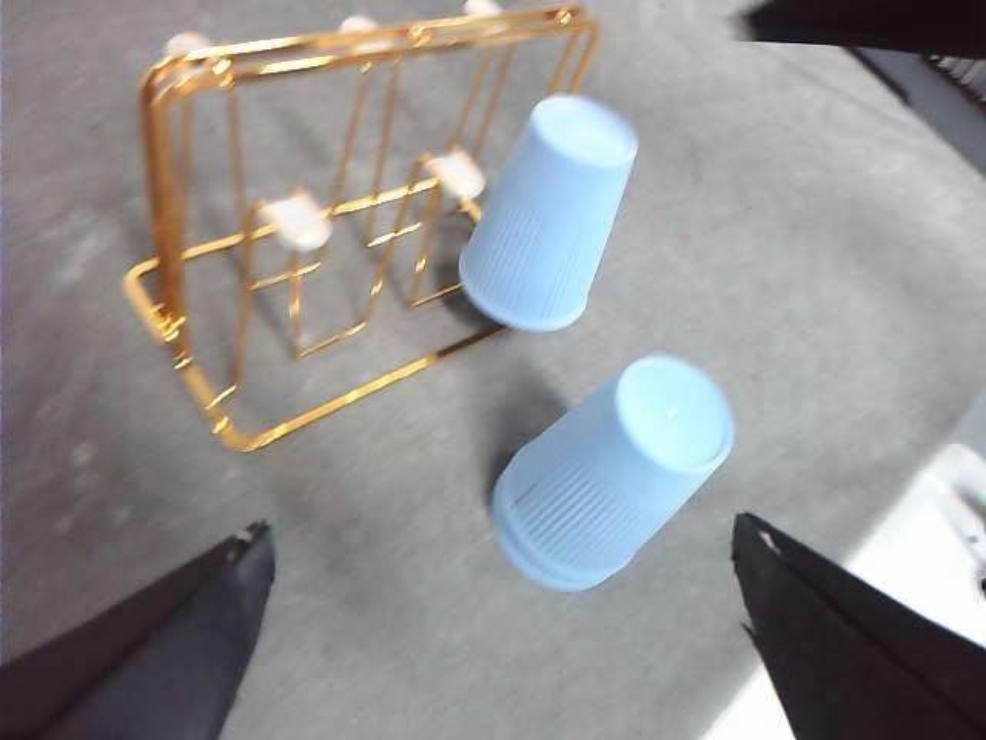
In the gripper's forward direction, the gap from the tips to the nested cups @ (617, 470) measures 17cm.
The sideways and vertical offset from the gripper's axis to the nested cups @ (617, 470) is 5cm to the right and 8cm down.
